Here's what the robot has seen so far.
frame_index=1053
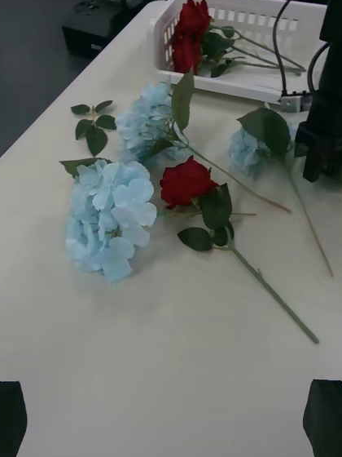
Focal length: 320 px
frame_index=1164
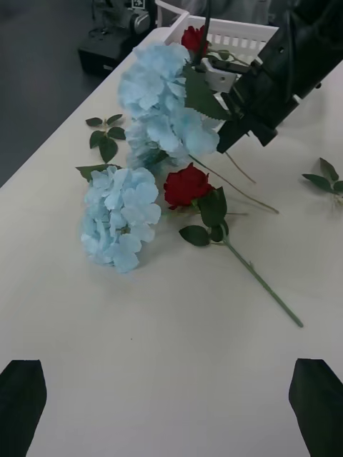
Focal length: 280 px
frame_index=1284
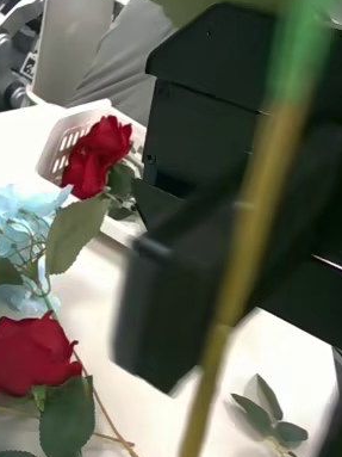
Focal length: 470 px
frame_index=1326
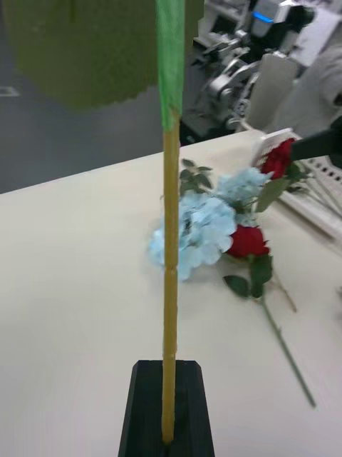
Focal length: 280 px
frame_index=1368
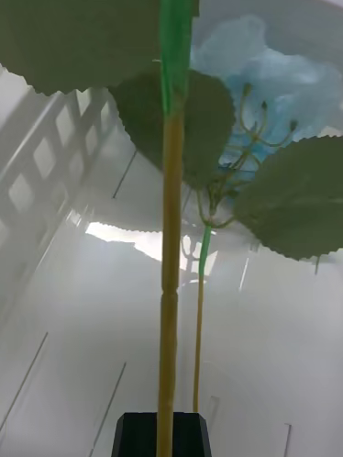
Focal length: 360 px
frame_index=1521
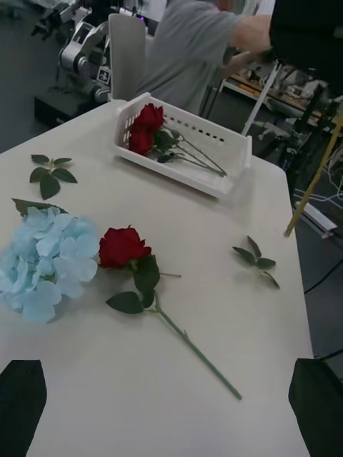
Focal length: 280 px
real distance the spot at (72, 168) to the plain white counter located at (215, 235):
37.0 centimeters
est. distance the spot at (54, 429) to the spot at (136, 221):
37.5 centimeters
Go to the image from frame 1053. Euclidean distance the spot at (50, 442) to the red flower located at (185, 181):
35.7 centimeters
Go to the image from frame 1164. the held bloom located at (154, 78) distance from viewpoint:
33.8 centimeters
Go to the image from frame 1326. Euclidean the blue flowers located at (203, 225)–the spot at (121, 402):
27.1 centimeters
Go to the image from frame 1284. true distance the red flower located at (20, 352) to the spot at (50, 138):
38.7 centimeters
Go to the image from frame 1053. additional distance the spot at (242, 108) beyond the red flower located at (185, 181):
20.7 centimeters
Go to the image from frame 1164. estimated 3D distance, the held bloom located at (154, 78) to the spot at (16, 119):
200.6 centimeters
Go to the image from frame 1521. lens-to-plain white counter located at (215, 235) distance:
63.6 centimeters
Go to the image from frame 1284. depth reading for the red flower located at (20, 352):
36.0 centimeters
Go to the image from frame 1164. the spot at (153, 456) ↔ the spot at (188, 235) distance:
29.9 centimeters
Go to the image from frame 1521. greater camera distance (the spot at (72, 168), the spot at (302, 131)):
The spot at (302, 131)
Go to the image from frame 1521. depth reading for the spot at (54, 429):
29.7 centimeters
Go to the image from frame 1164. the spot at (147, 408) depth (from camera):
33.8 centimeters
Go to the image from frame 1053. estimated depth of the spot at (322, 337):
40.0 centimeters
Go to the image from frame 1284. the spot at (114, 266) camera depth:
64.2 centimeters
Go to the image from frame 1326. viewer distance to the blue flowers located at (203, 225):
45.7 centimeters
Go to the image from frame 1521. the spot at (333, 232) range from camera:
238.7 centimeters
